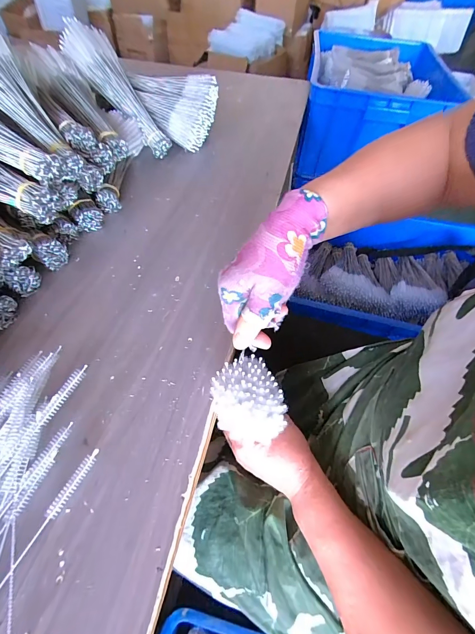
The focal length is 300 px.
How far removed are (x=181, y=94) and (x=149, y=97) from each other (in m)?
0.063

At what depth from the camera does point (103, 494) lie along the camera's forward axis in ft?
0.834

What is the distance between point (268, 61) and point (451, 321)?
94.17 inches

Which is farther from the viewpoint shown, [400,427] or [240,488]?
[240,488]

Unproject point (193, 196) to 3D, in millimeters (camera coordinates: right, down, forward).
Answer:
(-75, -206, 519)

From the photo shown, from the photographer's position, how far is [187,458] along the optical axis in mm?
276

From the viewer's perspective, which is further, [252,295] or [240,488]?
[240,488]

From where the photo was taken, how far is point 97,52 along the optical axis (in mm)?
531

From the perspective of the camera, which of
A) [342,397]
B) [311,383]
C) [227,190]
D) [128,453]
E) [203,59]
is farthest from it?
[203,59]

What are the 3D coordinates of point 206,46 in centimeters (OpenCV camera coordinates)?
(-20.4, -177.3, 198.9)

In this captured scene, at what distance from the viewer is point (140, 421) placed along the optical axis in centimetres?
29.2

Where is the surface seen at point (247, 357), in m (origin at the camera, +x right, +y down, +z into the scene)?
(0.011, 0.042, 0.309)

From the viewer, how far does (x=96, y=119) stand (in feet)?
1.605

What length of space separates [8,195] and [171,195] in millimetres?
233

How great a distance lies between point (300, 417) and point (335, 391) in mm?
61

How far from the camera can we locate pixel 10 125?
0.387 m

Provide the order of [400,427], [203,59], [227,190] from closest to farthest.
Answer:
[400,427] → [227,190] → [203,59]

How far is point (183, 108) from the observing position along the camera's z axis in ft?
1.932

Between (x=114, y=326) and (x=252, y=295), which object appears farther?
(x=114, y=326)

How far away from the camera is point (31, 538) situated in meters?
0.232

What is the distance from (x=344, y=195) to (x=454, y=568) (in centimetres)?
25.9

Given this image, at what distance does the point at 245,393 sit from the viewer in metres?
0.290

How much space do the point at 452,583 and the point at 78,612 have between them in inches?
9.43
